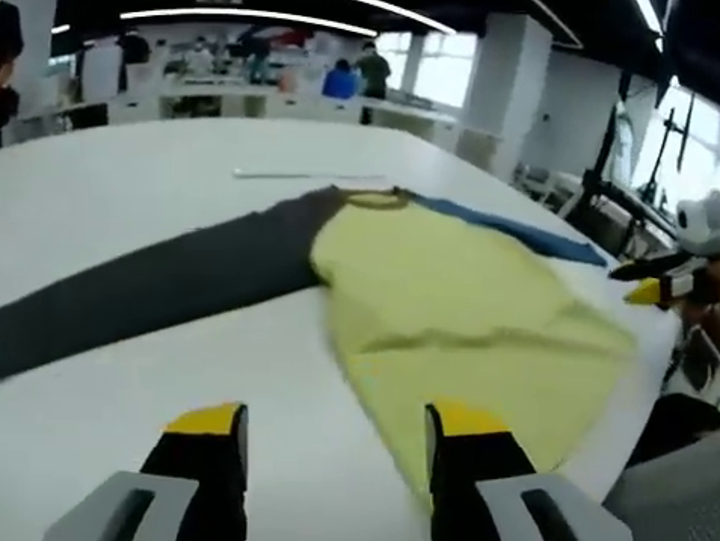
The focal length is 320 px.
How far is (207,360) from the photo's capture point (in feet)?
0.632

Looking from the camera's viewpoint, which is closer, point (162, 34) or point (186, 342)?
point (186, 342)

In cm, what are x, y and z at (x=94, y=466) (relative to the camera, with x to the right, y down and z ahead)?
(-14.3, 10.9, 10.4)

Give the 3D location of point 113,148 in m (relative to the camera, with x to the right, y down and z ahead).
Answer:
(-0.555, -0.282, 0.531)

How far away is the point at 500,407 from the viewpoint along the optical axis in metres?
0.202

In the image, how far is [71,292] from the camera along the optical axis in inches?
7.76

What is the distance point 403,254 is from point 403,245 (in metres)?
0.022

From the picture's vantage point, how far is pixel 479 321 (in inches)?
11.12

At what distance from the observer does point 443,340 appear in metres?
0.253

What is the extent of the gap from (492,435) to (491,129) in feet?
13.896

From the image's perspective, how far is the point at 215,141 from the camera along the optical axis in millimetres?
638

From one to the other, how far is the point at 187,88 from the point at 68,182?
7.243 feet

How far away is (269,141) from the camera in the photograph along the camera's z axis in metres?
0.693

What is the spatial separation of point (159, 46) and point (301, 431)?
6.389 m

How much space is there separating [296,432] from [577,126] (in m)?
4.711

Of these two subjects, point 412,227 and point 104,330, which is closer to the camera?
point 104,330

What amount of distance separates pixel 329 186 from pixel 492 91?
406.7 cm

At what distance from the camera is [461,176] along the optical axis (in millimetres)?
762

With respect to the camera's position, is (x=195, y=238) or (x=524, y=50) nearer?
(x=195, y=238)

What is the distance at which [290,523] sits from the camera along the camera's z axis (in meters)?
0.118

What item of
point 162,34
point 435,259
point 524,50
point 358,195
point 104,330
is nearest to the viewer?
point 104,330

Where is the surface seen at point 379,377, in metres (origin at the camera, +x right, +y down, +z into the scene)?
(0.014, 0.073, 0.211)

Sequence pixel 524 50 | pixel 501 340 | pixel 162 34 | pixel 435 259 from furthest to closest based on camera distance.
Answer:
1. pixel 162 34
2. pixel 524 50
3. pixel 435 259
4. pixel 501 340
